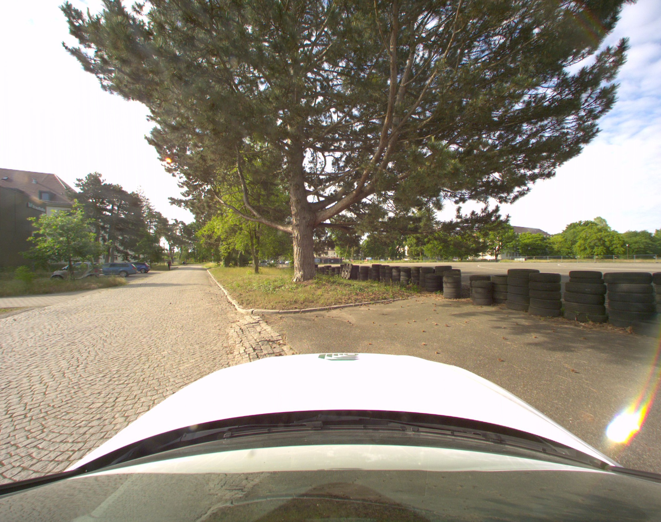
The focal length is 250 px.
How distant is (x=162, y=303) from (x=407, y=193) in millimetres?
9258

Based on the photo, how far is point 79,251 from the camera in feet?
54.0

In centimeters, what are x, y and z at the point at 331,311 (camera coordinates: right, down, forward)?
(-12, 151, 727)

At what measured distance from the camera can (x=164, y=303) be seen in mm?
9146

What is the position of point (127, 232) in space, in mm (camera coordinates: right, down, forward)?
(-40644, -5281, 48399)

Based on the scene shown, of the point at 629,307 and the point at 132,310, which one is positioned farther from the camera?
the point at 132,310

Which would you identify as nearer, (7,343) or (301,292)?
(7,343)

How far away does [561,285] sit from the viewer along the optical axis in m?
6.35

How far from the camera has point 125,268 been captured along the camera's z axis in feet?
84.4

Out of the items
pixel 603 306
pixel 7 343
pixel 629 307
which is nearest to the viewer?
pixel 7 343

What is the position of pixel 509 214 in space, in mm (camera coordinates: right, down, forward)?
(7102, -1813, 10063)

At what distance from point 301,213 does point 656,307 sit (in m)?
10.4

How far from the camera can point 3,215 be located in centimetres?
2868

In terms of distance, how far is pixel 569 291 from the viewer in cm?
602

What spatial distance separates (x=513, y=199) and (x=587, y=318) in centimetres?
514

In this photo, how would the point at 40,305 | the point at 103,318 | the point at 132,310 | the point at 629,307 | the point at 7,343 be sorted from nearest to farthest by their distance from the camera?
the point at 7,343, the point at 629,307, the point at 103,318, the point at 132,310, the point at 40,305

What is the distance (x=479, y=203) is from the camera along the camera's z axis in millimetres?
9834

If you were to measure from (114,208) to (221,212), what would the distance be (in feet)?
162

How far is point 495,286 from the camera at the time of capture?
789cm

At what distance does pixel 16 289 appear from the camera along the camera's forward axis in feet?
39.2

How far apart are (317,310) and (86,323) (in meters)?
5.89

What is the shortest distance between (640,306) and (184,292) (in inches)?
610

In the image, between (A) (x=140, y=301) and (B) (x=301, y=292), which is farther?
(A) (x=140, y=301)
